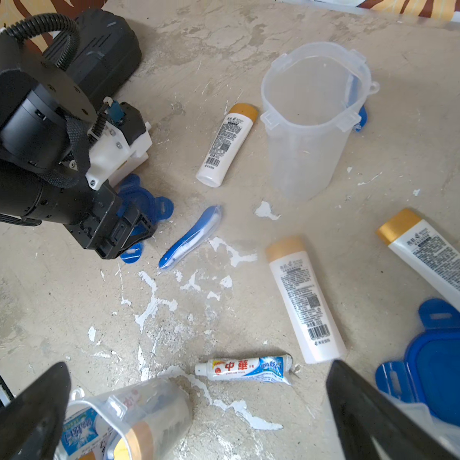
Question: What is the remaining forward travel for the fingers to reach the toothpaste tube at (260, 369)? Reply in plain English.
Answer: Ignoring sideways offset, the toothpaste tube at (260, 369) is ahead of the fingertips along the tool axis by 11.5 cm.

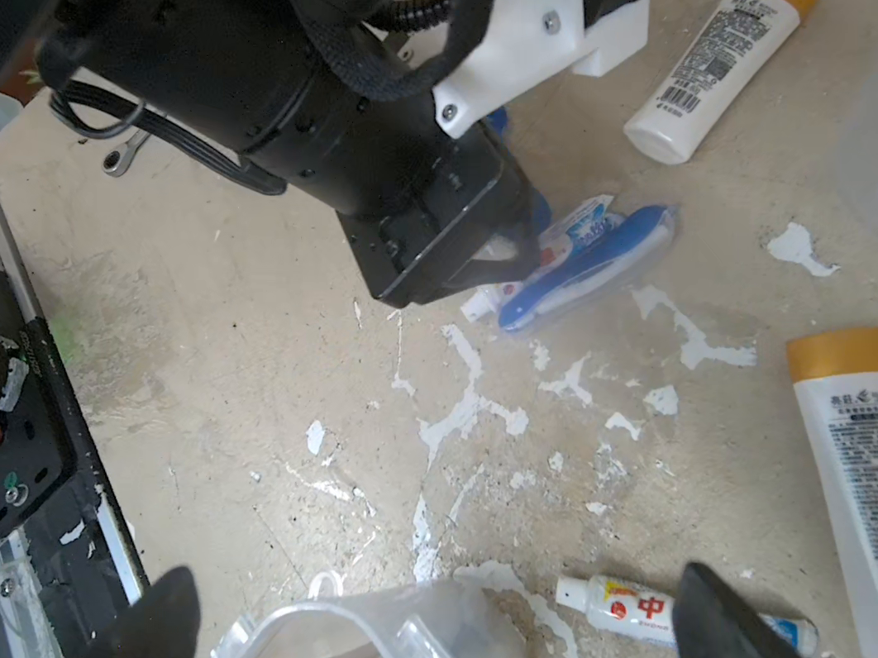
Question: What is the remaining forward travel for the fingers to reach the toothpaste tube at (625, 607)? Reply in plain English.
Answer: Ignoring sideways offset, the toothpaste tube at (625, 607) is ahead of the fingertips along the tool axis by 9.1 cm.

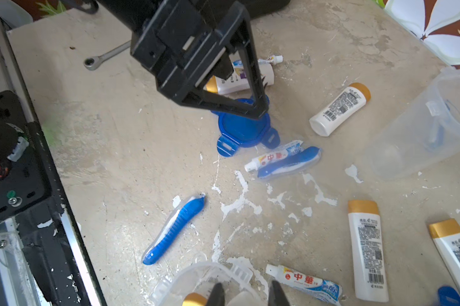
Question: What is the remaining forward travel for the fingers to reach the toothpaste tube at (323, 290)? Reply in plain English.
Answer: Ignoring sideways offset, the toothpaste tube at (323, 290) is ahead of the fingertips along the tool axis by 11.2 cm.

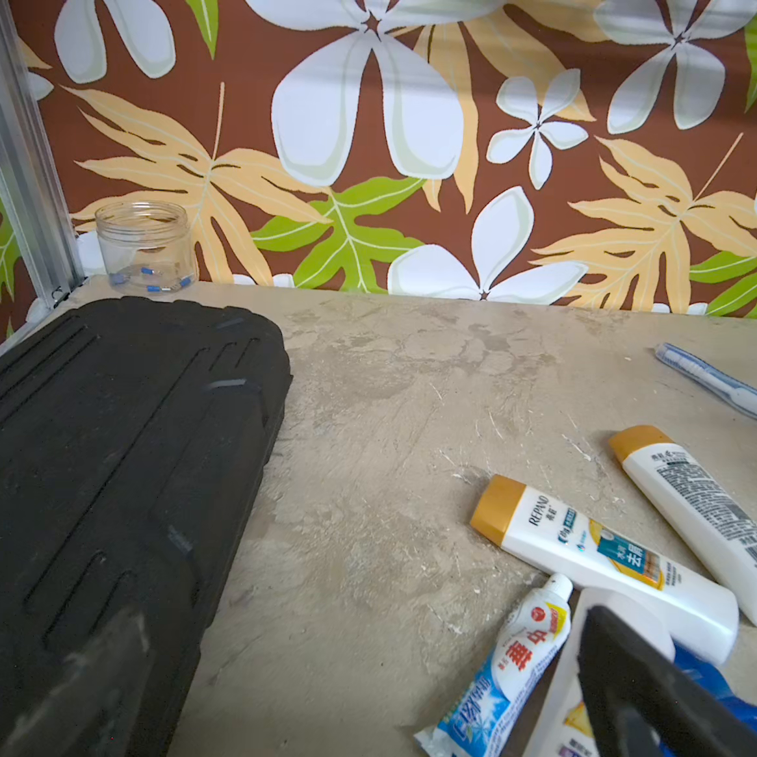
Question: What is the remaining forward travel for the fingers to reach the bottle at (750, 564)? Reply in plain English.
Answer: Ignoring sideways offset, the bottle at (750, 564) is ahead of the fingertips along the tool axis by 9.4 cm.

